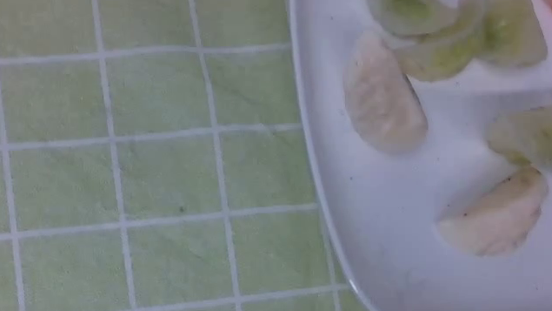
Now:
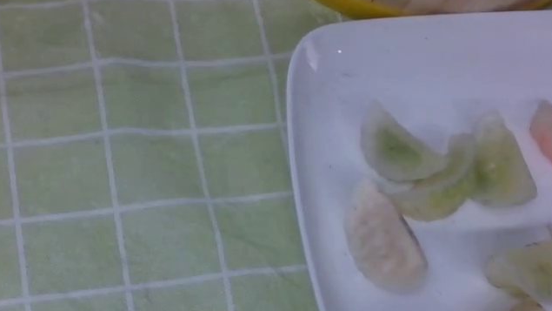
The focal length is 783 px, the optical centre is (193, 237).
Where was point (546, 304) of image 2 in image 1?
[545, 171]
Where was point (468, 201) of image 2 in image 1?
[474, 61]
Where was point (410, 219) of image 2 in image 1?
[413, 77]
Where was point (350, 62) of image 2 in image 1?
out of view
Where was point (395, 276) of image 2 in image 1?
[393, 137]
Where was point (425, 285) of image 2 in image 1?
[423, 148]
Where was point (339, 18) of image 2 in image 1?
out of view
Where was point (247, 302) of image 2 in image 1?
[237, 159]
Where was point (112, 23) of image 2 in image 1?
out of view
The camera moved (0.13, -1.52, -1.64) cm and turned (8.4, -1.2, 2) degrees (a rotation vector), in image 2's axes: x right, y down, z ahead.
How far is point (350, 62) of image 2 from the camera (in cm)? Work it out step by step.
Same point in image 1: out of view, so can't triangulate
Estimated depth ≈ 43.0 cm
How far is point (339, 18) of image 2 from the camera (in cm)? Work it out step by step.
Same point in image 1: out of view, so can't triangulate
Estimated depth ≈ 45.5 cm
